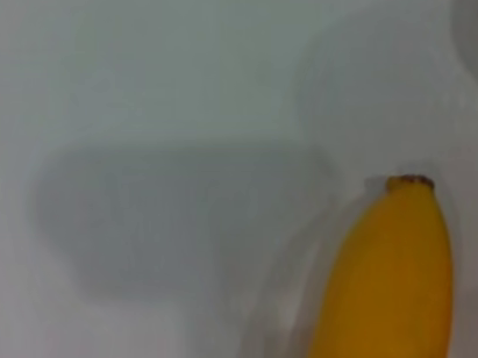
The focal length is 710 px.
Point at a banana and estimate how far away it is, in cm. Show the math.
Position in the image: (386, 310)
Edges: (330, 275), (451, 275)
Apparent span = 451 - 330 = 121 px
Physical span: about 3.4 cm
Distance = focal length * physical span / apparent span = 710 * 3.4 / 121 = 20.0 cm
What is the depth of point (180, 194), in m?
0.246
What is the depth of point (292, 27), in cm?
27.2
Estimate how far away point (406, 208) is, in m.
0.216
